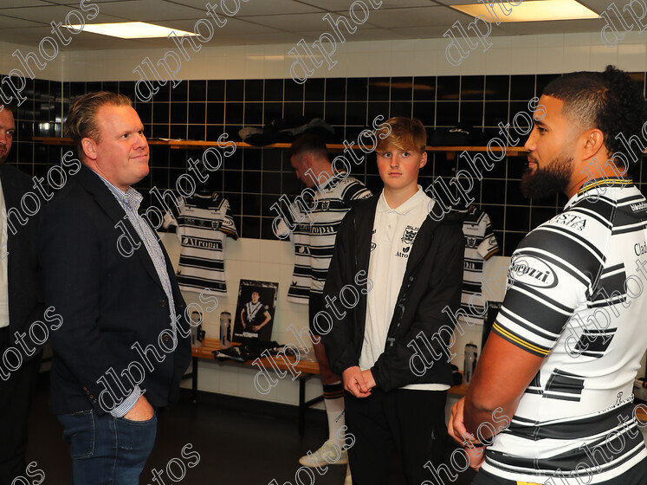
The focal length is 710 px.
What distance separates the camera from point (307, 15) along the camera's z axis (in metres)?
3.50

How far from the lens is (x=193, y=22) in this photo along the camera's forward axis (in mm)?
3848

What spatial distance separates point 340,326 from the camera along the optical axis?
2.65 m

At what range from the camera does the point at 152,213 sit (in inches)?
200

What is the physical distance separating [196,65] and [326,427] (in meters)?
2.60

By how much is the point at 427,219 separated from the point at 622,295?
1.28m

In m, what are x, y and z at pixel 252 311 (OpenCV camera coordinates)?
(-0.48, 0.47, 4.79)

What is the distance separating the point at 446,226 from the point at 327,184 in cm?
157

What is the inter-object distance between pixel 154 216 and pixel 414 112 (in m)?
2.01

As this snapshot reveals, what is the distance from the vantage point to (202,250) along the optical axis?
4.90 metres

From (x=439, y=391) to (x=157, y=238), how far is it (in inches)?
45.7

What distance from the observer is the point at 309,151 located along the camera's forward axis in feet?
13.2

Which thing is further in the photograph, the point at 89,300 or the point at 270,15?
the point at 270,15

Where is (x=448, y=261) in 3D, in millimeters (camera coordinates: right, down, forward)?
(453, 68, 2586)

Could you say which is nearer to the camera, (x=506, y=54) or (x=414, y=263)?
(x=414, y=263)

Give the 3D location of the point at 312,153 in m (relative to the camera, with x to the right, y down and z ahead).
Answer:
(-0.06, -0.50, 4.01)

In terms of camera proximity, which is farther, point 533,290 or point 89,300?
point 89,300

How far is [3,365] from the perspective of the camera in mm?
2737

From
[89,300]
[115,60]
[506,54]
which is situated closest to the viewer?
[89,300]

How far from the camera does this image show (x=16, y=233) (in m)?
2.78

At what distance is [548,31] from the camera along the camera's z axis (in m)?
3.87

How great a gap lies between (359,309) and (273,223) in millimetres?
2173

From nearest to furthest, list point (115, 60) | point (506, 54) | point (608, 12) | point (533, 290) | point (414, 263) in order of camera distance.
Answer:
point (533, 290) → point (414, 263) → point (608, 12) → point (506, 54) → point (115, 60)
